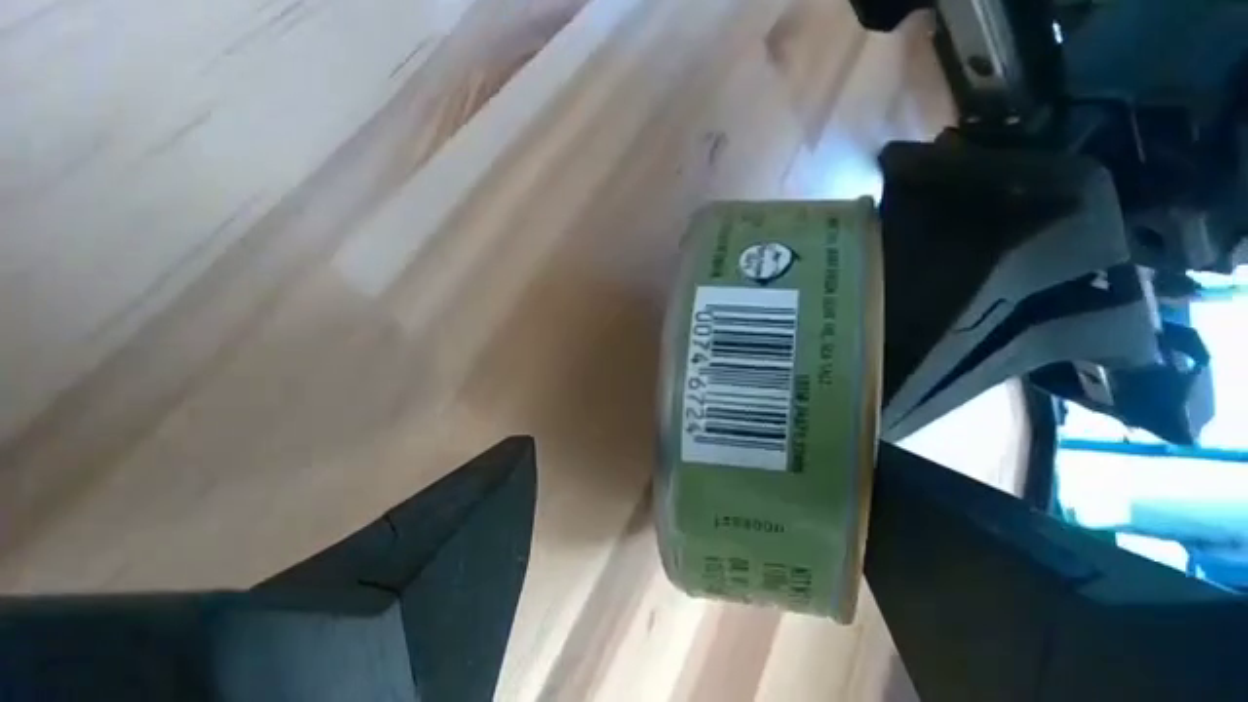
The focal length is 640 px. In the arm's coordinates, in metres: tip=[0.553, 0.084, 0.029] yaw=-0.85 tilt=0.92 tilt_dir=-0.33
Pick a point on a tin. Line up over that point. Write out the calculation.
Tin: at (769, 408)
Where the gripper would land: (566, 447)
Gap right in the picture ~ -0.008 m (as if seen from straight overhead; perspective puts the point's pixel right of the landing spot)
Gap up in the picture ~ 0.010 m
Picture right, in the arm's axes = (cos(yaw), sin(yaw)) = (cos(-0.85), sin(-0.85)) = (0.660, -0.751)
Picture up, in the arm's axes = (-sin(yaw), cos(yaw)) = (0.751, 0.660)
Move = gap right * picture right + gap up * picture up = -0.008 * (0.660, -0.751) + 0.010 * (0.751, 0.660) = (0.002, 0.013) m
New position = tip + move = (0.553, 0.084) + (0.002, 0.013) = (0.555, 0.097) m
Distance to move = sqrt(0.002**2 + 0.013**2) = 0.013 m
Lined up already (within 0.02 m)? 0.013 < 0.02, so yes
